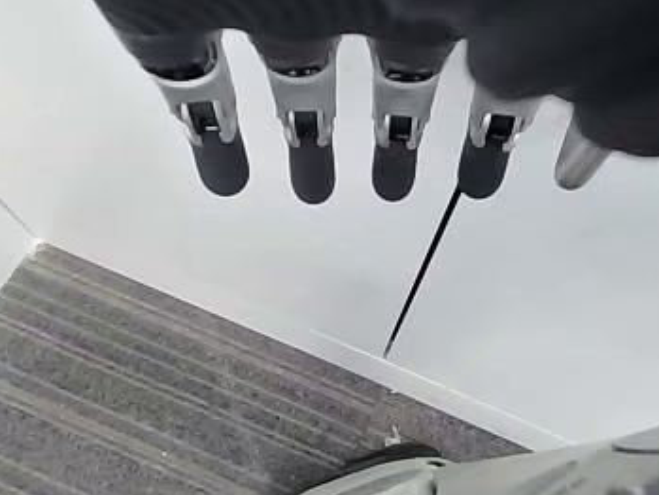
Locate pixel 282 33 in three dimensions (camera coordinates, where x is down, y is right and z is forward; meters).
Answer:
(-0.027, -0.006, 0.071)

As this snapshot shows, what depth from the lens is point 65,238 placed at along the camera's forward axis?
1.899ft

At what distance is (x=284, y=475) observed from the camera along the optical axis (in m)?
0.521

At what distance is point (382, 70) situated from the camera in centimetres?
11.6

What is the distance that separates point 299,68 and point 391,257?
0.252 meters

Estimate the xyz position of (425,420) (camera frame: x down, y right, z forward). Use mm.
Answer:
(161, 92, 544)

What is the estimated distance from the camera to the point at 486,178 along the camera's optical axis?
183mm

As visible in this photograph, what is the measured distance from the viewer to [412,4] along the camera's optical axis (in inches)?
2.12

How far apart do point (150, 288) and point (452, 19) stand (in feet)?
1.847

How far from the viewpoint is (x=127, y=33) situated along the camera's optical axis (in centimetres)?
8.4

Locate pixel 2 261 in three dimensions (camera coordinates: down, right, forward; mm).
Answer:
(11, -312, 603)

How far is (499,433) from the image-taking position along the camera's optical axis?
52.2 centimetres

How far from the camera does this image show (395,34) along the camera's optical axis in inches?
2.84

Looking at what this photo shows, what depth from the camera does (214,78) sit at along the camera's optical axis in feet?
0.374
